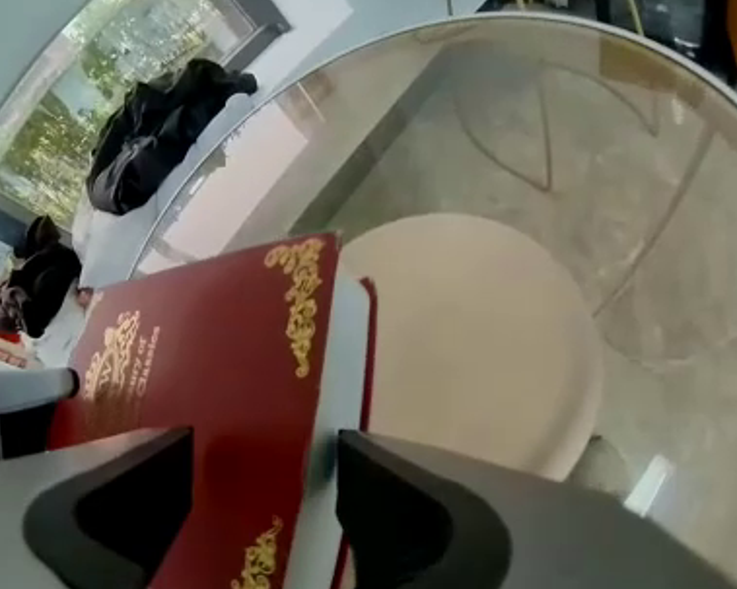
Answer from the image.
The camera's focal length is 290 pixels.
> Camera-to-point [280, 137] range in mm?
349 millimeters.
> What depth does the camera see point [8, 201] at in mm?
332 millimeters.
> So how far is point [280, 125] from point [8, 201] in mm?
714 millimeters.
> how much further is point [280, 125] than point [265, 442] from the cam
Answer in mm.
265 millimeters.
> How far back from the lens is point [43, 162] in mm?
477 millimeters.
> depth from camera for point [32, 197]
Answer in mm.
481 millimeters.
